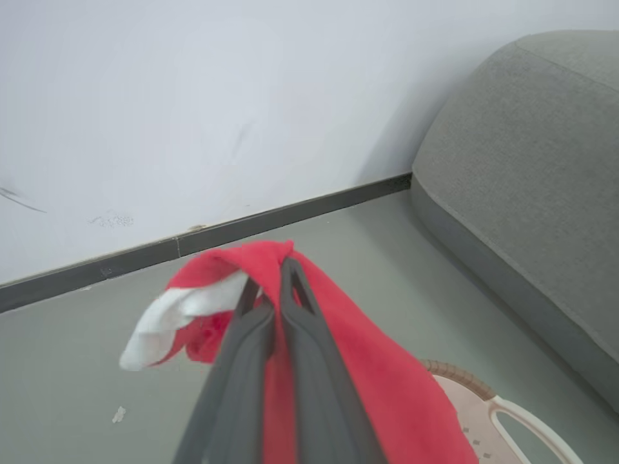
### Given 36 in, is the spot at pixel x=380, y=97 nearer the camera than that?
yes

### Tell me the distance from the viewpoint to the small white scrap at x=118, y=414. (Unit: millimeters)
roughly 307 mm

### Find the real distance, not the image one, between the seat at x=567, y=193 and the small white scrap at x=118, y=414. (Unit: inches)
roughly 21.6 in

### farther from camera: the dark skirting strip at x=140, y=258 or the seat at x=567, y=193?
the dark skirting strip

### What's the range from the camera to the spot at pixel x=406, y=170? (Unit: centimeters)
roughly 64.1 cm

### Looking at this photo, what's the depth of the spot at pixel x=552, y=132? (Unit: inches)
roughly 14.5 in

